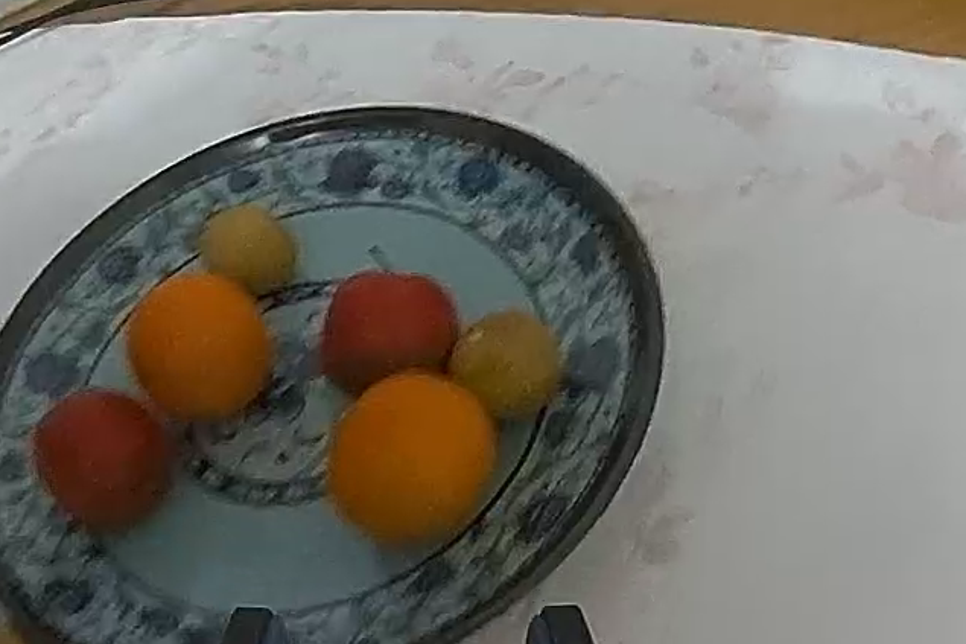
If someone viewed this photo upside down, would the red apple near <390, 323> look higher than the orange near <414, 446> to them?
no
When a scanner sweeps this picture from top to bottom, does it reach the orange near <414, 446> later than the red apple?
yes
